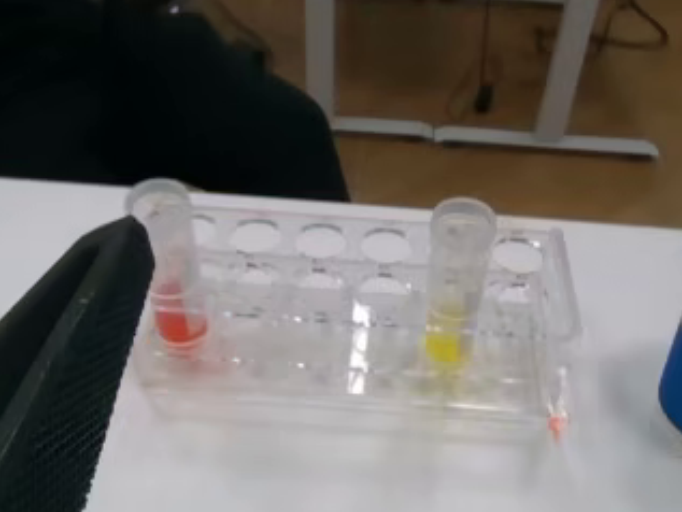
[request] Depth estimate for the surface at x=57, y=203, please. Measure in cm. Answer in JSON.
[reply] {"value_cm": 52.6}
[request] Find the distance between the surface at x=388, y=386 and the camera. Measure in cm. Answer in JSON.
[reply] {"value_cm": 40.5}
[request] If you measured from the camera, would the surface at x=162, y=433 or the surface at x=61, y=171 be closer? Answer in JSON.
[reply] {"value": "surface at x=162, y=433"}
[request] depth from camera for the surface at x=97, y=102
Measure in cm. Answer in JSON.
[reply] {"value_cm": 87.9}
[request] please estimate depth for the surface at x=349, y=274
Measure in cm. Answer in JSON.
[reply] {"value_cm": 38.9}
[request] What's the z-distance of the surface at x=543, y=407 from the camera in cm? Answer in JSON.
[reply] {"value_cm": 38.8}
[request] how far the surface at x=61, y=171 from the surface at x=388, y=386
Measure in cm. Answer in JSON.
[reply] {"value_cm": 55.2}
